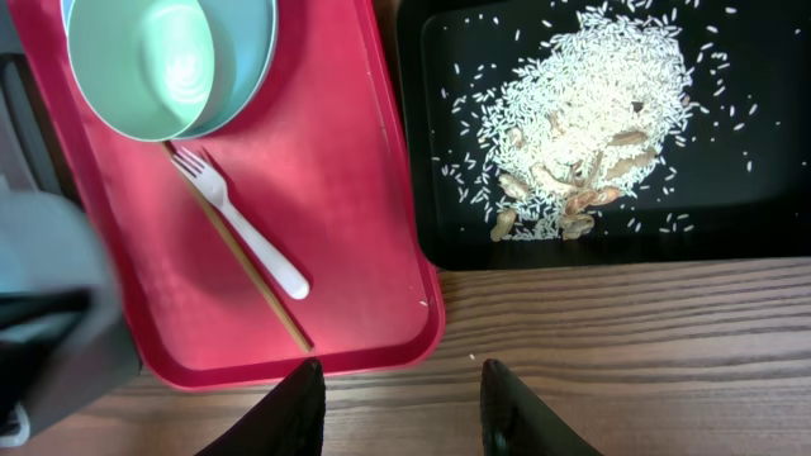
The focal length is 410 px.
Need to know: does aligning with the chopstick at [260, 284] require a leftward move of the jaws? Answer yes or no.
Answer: yes
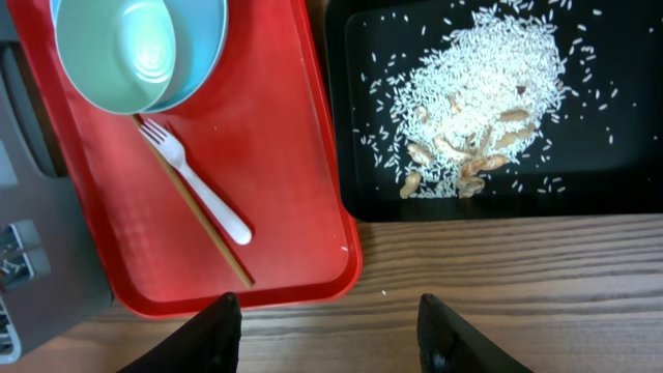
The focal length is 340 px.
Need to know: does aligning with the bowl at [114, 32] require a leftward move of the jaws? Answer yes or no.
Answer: yes
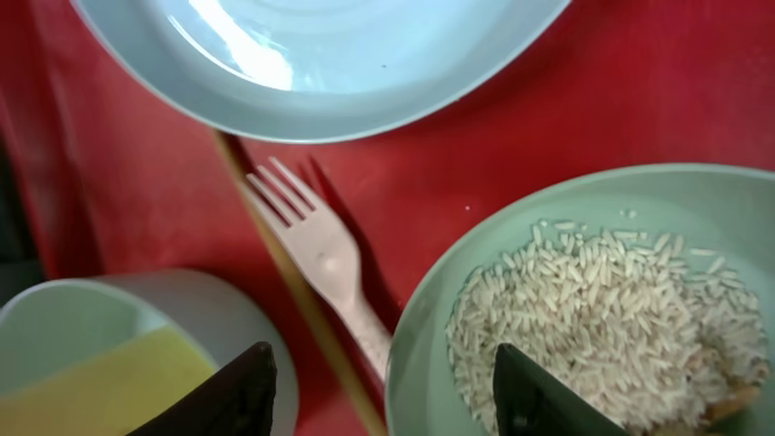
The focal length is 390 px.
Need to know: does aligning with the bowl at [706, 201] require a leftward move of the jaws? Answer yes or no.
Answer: no
